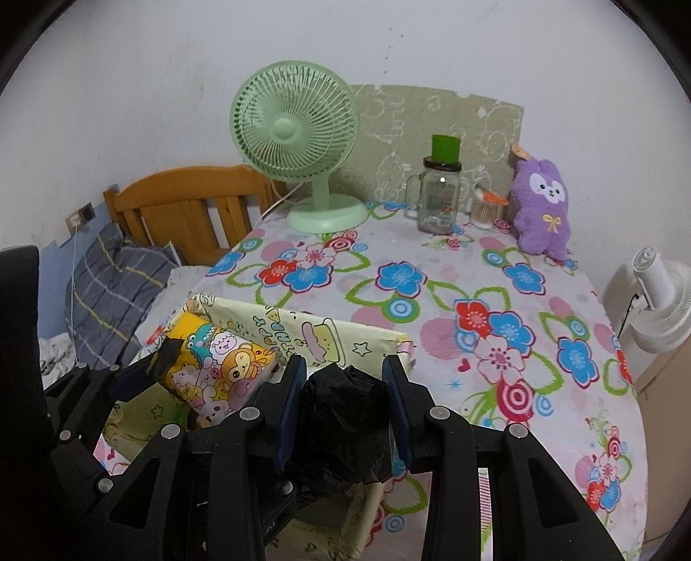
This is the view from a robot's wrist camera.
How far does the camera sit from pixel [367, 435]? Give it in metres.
0.091 m

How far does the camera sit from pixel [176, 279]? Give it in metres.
0.603 m

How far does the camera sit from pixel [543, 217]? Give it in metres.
0.386 m

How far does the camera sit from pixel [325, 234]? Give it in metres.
0.496 m

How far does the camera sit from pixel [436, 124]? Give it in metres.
0.455 m

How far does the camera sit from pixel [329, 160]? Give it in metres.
0.389 m

